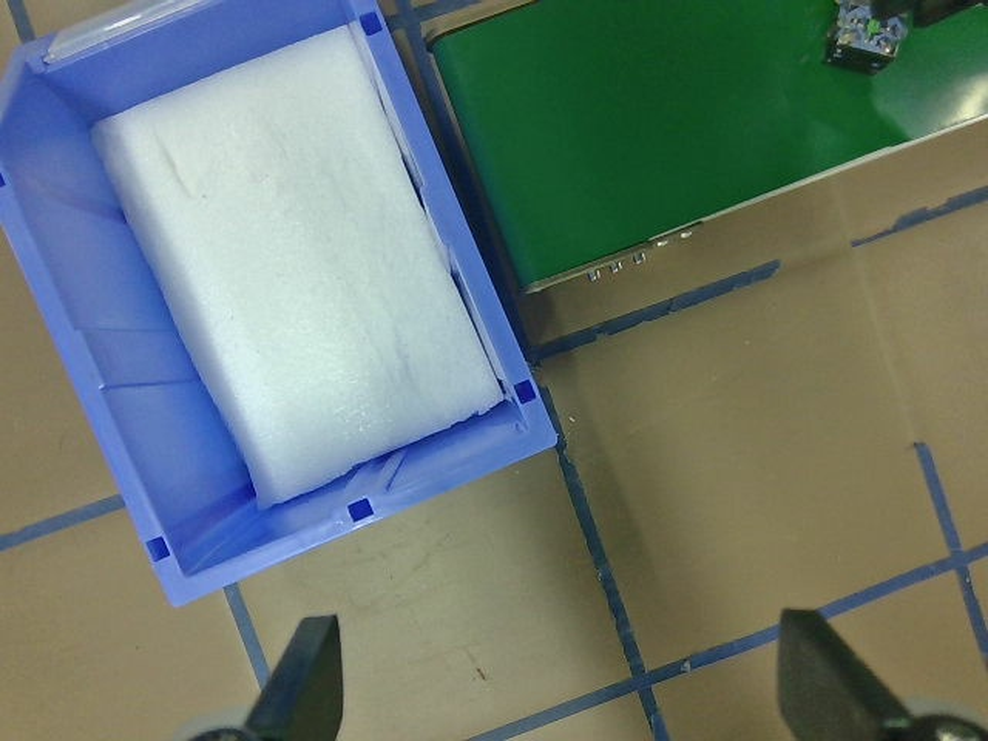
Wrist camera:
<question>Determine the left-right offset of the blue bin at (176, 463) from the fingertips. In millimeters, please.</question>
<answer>181 mm to the left.</answer>
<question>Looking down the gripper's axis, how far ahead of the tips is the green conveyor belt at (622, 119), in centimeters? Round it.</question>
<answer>The green conveyor belt at (622, 119) is 27 cm ahead.</answer>
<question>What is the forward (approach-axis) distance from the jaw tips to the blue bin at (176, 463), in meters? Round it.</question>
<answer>About 0.21 m, forward only.</answer>
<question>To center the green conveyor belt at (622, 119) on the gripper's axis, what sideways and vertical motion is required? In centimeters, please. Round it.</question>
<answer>To line the gripper up with the green conveyor belt at (622, 119) in its own frame, it should move 6 cm to the right and 18 cm up.</answer>
